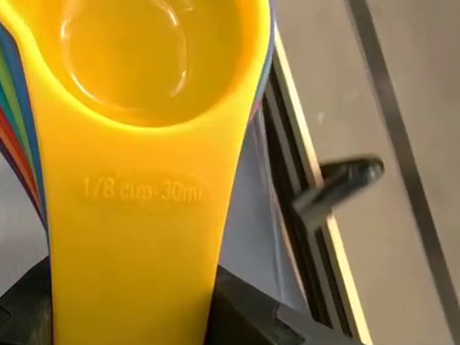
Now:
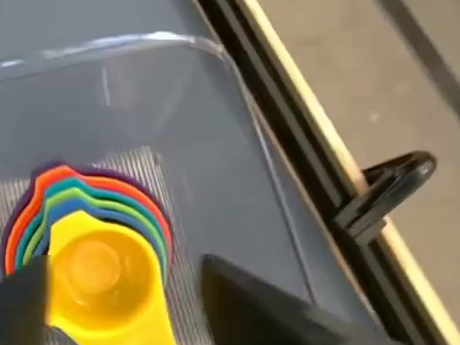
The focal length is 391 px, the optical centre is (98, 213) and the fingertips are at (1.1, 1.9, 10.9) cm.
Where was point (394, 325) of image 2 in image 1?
[318, 304]
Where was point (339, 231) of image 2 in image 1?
[294, 217]
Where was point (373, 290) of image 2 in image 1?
[308, 271]
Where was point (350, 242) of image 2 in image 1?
[301, 228]
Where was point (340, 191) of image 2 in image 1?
[302, 179]
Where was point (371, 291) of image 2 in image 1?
[307, 272]
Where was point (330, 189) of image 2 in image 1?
[292, 177]
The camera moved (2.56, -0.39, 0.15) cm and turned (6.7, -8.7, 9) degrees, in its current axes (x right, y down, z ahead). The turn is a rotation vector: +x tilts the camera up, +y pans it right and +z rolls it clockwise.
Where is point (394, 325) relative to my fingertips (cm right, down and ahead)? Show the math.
Match in image 1: (318, 304)
Lens distortion: small
Corrected for the turn = (318, 304) rotated by (-6.7, 8.7, -9) degrees = (431, 320)
Shift in x = 431 - 394 = 37 px
Pixels from centre = 431 - 98 = 333 px
Depth = (focal length · move right - pixels from centre · move ahead) / shift = (391 · 2.56 - 333 · 0.15) / 37 = (1000.96 - 49.95) / 37 = 951.01 / 37 = 25.7 cm
Right of the camera ≈ 19.8 cm
Down from the camera ≈ 7.5 cm
Offset = (right, down, depth) - fingertips = (19.8, 7.5, 25.7) - (1.1, 1.9, 10.9) = (18.7, 5.6, 14.8) cm
Would the fingertips close on that exact spot? no
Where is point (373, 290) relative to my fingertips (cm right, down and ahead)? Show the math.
Match in image 1: (308, 271)
Lens distortion: small
Corrected for the turn = (308, 271) rotated by (-6.7, 8.7, -9) degrees = (409, 284)
Shift in x = 409 - 373 = 36 px
Pixels from centre = 409 - 98 = 311 px
Depth = (focal length · move right - pixels from centre · move ahead) / shift = (391 · 2.56 - 311 · 0.15) / 36 = (1000.96 - 46.65) / 36 = 954.31 / 36 = 26.5 cm
Right of the camera ≈ 18.9 cm
Down from the camera ≈ 5.3 cm
Offset = (right, down, depth) - fingertips = (18.9, 5.3, 26.5) - (1.1, 1.9, 10.9) = (17.8, 3.4, 15.6) cm
Would the fingertips close on that exact spot? no
